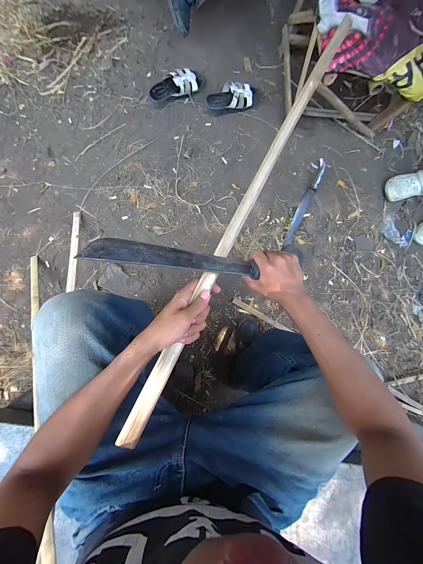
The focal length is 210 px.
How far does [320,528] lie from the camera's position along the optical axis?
527 millimetres

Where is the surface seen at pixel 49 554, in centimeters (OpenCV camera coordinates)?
(-29.9, 50.5, 38.3)

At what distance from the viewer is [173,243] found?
2.872 feet

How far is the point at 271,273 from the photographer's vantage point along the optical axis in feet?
1.155

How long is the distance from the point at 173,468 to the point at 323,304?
821 millimetres

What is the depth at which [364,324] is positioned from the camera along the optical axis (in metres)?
0.917

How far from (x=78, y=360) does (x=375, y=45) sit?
4.178 feet

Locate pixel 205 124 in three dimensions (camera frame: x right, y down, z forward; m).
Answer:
(-0.026, -0.715, 0.944)

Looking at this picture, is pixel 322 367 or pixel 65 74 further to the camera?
pixel 65 74

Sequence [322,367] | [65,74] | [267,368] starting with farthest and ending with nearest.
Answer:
[65,74] → [267,368] → [322,367]

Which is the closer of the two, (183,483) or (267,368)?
(183,483)

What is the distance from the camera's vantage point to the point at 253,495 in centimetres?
35.4

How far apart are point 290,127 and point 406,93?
2.524 feet

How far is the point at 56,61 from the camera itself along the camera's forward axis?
0.961 meters

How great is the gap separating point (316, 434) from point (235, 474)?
6.18 inches

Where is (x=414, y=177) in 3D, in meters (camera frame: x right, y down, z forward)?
(0.910, -0.466, 0.927)

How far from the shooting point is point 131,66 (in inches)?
37.28

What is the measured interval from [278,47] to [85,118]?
38.91 inches

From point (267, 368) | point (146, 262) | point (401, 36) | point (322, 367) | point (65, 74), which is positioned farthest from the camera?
point (65, 74)

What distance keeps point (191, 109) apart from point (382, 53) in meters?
0.721

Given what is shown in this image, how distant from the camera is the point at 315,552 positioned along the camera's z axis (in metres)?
0.516

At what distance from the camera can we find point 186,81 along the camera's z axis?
0.892 m

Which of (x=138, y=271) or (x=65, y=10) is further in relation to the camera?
(x=65, y=10)
